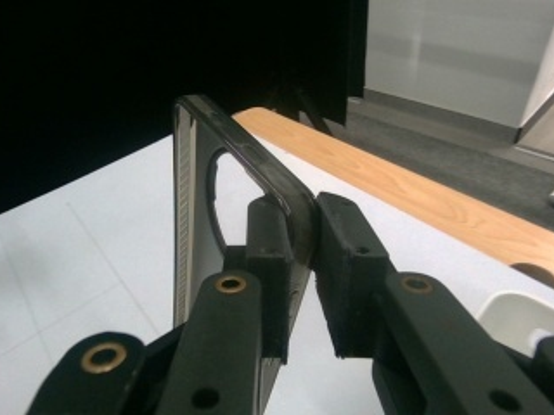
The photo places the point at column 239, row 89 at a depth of 141.6 cm.
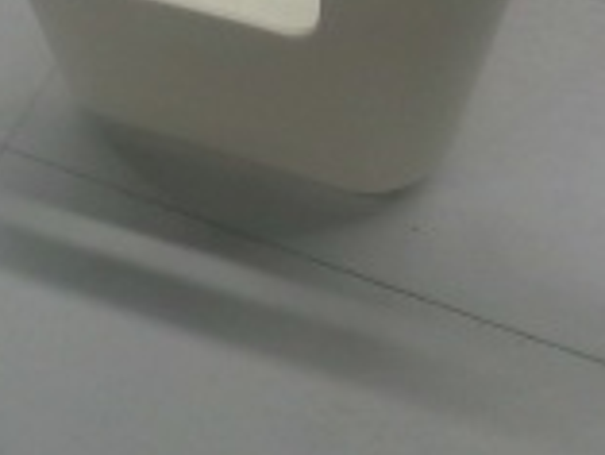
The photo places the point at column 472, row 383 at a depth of 16.9 cm.
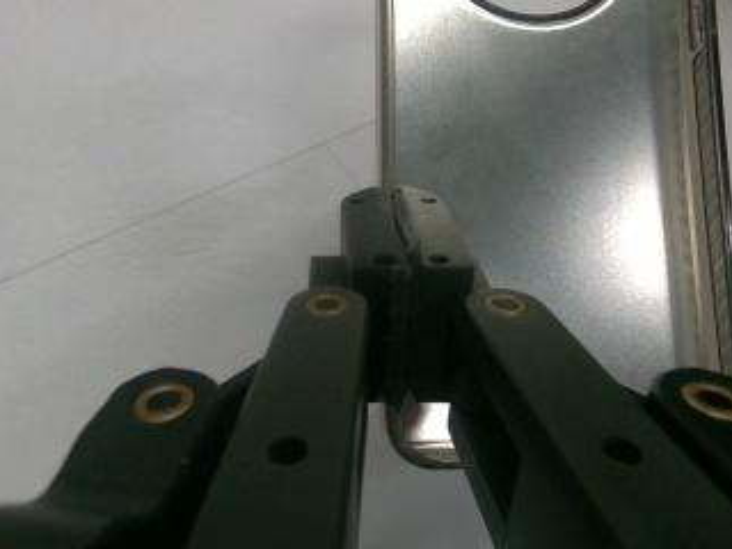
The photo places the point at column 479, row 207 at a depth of 14.7 cm.
